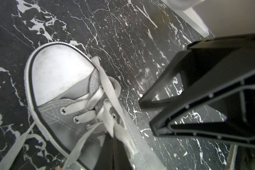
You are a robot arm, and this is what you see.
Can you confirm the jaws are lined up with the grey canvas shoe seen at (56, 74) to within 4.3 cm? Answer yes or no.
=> no
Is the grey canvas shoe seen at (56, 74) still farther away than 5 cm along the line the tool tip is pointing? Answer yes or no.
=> no
